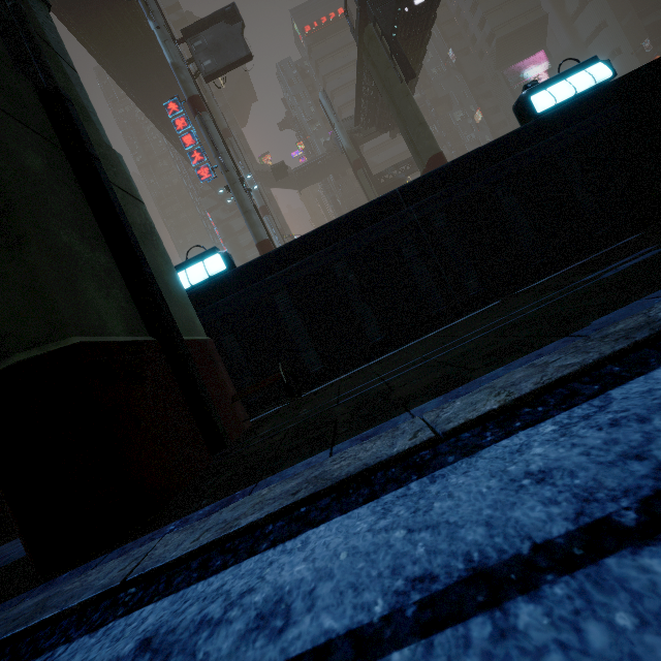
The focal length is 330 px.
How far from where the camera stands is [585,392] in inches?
41.3

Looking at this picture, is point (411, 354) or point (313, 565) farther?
point (411, 354)

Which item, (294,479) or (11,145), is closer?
(294,479)

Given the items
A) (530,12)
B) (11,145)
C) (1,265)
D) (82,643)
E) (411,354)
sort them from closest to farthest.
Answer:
(82,643)
(1,265)
(11,145)
(411,354)
(530,12)

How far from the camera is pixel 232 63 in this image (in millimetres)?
19719

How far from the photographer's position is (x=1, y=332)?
1821mm

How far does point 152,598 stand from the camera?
3.54 ft

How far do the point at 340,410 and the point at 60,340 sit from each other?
1.78 meters

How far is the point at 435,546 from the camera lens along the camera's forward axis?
2.21 ft

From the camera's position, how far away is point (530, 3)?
53688 mm

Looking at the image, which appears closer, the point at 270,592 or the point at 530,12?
the point at 270,592

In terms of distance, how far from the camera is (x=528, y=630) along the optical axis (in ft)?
1.47

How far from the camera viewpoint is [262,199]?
3397 centimetres

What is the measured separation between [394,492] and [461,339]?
2131 mm

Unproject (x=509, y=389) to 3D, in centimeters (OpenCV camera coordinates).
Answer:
(66, 22, 122)

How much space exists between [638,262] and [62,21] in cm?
3755

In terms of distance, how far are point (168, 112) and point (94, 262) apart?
21.7 meters

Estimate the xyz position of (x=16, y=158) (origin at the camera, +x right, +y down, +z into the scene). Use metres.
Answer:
(-2.08, -1.14, 2.19)

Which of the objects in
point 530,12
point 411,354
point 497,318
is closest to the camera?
point 497,318

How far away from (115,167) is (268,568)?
4.21 m

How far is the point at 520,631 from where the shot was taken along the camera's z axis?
1.48 ft

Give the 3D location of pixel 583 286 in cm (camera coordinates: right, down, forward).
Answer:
(199, -35, 260)

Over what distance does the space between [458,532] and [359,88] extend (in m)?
32.7
